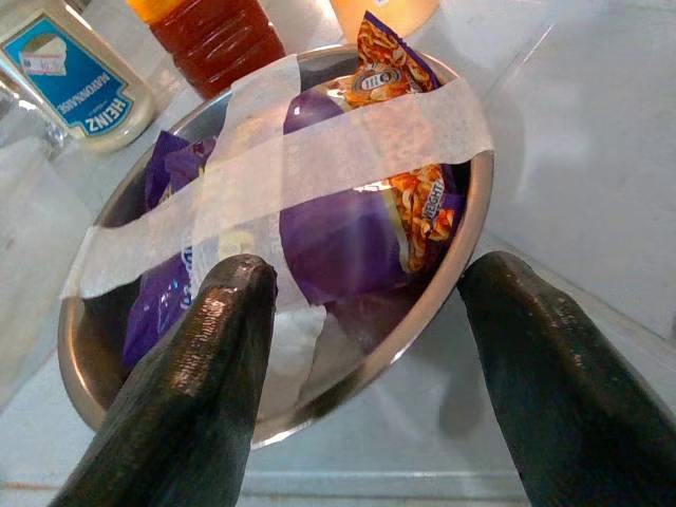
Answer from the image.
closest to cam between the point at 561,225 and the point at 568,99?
the point at 561,225
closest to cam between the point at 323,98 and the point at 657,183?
the point at 657,183
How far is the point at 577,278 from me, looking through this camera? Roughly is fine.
111 mm
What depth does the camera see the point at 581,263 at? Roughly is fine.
113 mm
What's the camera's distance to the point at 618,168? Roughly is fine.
126 mm
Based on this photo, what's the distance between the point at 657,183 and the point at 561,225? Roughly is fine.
28 mm
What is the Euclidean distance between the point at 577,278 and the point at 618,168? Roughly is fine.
41 mm
